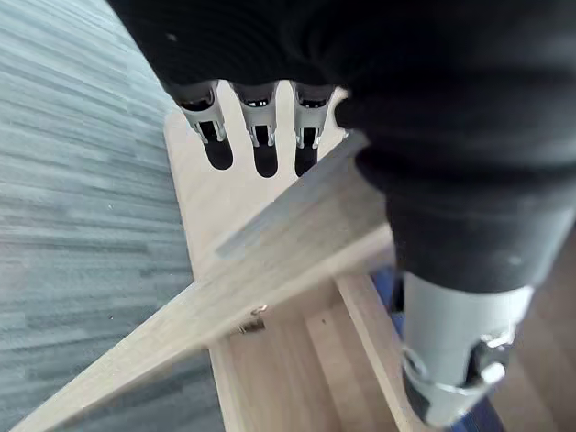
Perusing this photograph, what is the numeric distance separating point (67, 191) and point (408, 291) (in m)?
0.94

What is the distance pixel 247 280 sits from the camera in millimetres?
125

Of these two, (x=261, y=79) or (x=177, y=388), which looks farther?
(x=177, y=388)

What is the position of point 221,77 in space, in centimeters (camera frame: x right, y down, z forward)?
(-2.0, -4.1, 8.5)

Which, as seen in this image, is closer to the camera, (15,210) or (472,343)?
(472,343)

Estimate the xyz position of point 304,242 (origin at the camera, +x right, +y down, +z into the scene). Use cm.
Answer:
(0.6, 1.0, 10.3)

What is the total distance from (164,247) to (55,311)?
0.31 metres

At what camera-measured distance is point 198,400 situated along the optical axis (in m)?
0.64

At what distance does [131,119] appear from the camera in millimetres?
1122

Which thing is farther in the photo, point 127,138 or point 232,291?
point 127,138

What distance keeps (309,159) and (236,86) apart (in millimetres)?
75

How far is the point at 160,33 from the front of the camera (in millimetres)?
70

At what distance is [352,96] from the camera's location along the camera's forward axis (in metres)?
0.06

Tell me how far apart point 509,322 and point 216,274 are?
11.4 cm

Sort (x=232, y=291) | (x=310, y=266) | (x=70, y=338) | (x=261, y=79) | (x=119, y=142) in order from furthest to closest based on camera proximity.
(x=119, y=142) → (x=70, y=338) → (x=232, y=291) → (x=310, y=266) → (x=261, y=79)

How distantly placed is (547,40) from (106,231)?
0.91 metres

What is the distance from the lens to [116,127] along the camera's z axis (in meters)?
1.04

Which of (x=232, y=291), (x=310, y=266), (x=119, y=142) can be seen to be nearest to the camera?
(x=310, y=266)

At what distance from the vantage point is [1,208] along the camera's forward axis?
25.31 inches

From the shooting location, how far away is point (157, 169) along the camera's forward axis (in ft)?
3.46

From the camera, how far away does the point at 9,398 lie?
47.5cm

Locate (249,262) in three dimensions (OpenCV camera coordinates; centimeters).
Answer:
(-1.7, 2.1, 12.2)

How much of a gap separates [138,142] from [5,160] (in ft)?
1.34
